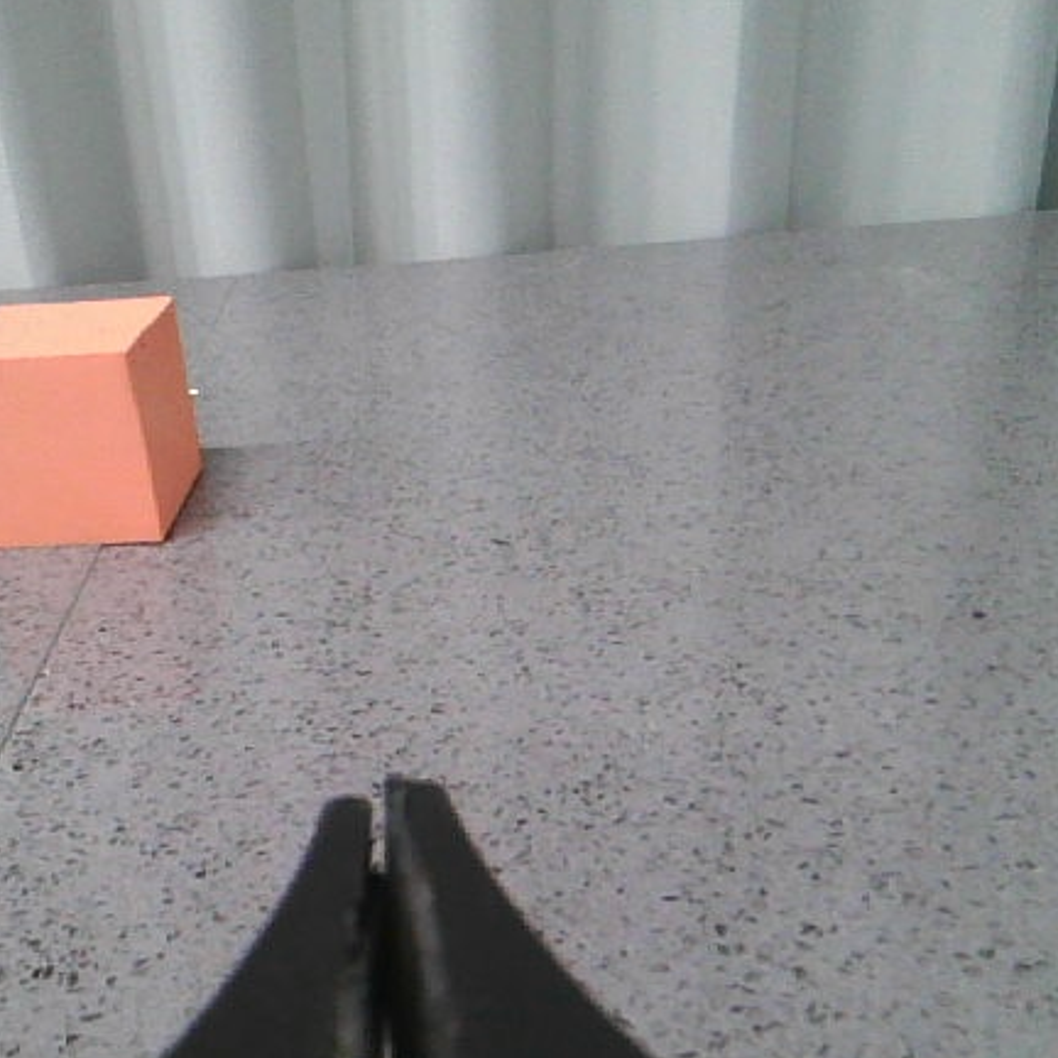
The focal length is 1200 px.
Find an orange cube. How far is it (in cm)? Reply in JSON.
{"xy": [69, 422], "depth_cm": 36.3}
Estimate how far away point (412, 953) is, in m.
0.086
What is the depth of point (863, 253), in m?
0.621
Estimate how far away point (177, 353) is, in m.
0.407
